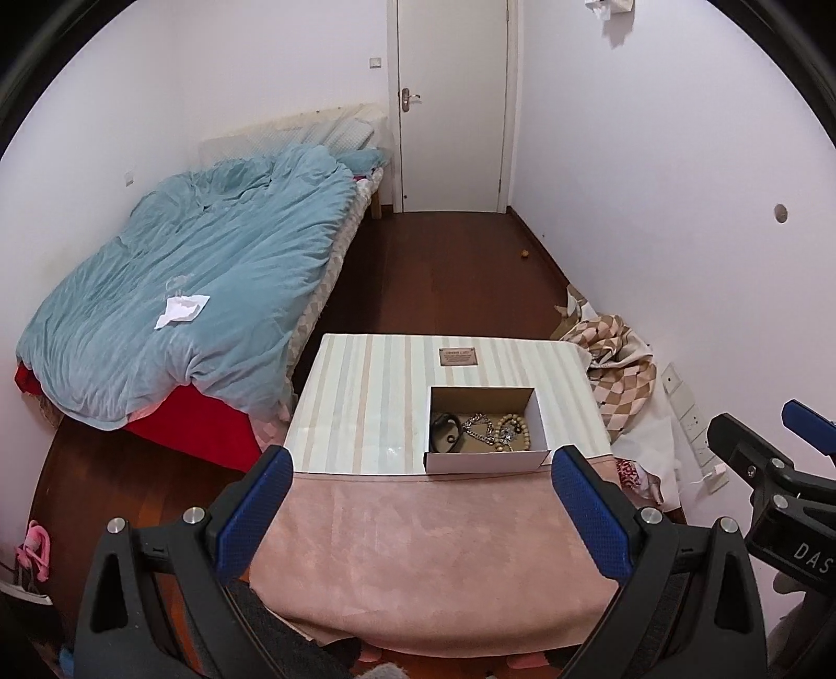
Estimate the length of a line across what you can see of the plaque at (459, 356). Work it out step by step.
True size ≈ 7.5 cm
Edge pixels: (440, 357), (476, 356)
Apparent size = √((476 − 440)² + (357 − 356)²) = 36 px
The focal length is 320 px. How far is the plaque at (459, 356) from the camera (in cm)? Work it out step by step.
Distance = focal length × true size ÷ apparent size = 320 × 7.5 ÷ 36 = 66.7 cm
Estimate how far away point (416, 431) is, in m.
0.530
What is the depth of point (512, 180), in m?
2.237
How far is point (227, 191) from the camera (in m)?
1.488
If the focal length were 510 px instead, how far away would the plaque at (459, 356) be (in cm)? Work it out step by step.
Distance = focal length × true size ÷ apparent size = 510 × 7.5 ÷ 36 = 106.2 cm
